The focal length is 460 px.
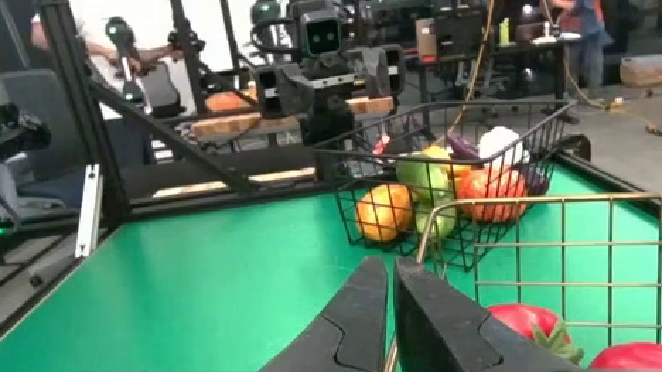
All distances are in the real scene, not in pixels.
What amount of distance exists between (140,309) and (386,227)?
27.9cm

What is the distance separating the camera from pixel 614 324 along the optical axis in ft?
1.080

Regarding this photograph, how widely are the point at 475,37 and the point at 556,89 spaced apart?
0.954m

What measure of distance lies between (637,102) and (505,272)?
500.4 centimetres

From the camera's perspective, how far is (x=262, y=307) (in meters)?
0.451

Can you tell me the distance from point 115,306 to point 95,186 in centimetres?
28.2

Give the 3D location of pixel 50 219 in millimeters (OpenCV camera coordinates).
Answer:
(-490, 60, 822)

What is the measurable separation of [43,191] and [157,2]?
53.47 inches

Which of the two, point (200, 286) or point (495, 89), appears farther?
point (495, 89)

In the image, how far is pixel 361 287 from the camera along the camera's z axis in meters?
0.087

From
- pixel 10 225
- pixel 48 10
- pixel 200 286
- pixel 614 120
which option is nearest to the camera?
pixel 200 286

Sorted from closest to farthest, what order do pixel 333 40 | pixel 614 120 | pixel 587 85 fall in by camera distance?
1. pixel 333 40
2. pixel 614 120
3. pixel 587 85

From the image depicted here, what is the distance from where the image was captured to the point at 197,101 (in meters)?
1.898

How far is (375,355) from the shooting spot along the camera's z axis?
0.062 metres

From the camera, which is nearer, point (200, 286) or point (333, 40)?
point (200, 286)

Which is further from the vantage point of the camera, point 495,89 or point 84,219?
point 495,89

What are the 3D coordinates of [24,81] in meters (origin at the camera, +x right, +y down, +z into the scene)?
(-1.805, -0.616, 2.814)

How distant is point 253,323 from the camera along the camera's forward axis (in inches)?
16.86

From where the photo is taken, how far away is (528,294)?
1.309 feet

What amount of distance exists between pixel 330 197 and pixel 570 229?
1.202 feet

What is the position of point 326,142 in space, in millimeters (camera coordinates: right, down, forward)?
(-7, -67, 717)

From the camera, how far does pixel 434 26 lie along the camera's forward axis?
3974 millimetres

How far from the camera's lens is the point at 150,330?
444 millimetres
